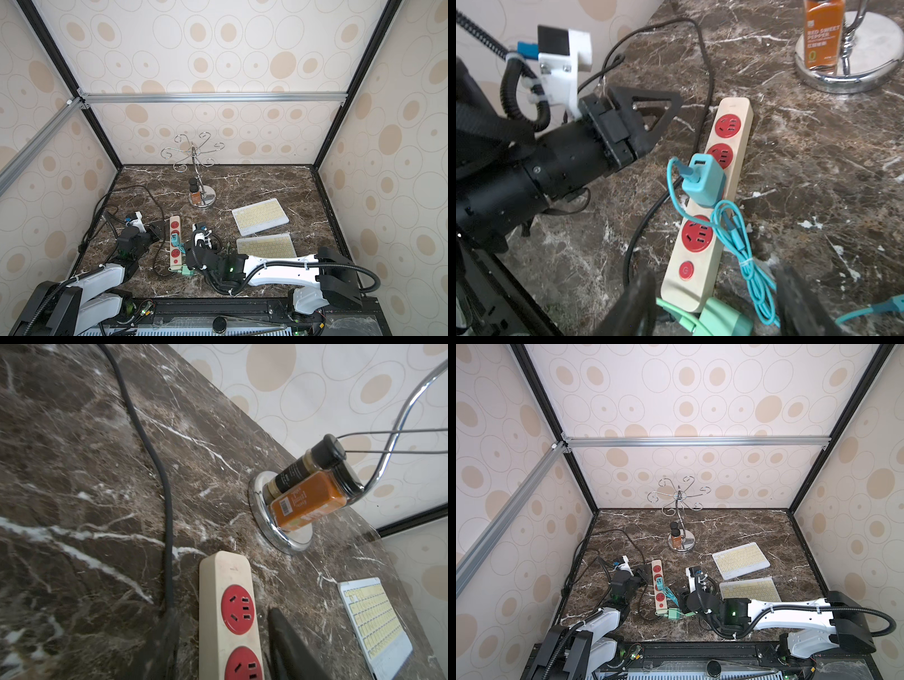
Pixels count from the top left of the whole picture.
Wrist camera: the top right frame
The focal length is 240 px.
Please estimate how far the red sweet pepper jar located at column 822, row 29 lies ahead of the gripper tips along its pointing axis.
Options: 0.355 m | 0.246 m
0.246 m

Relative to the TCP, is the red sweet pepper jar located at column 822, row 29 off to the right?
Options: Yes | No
Yes

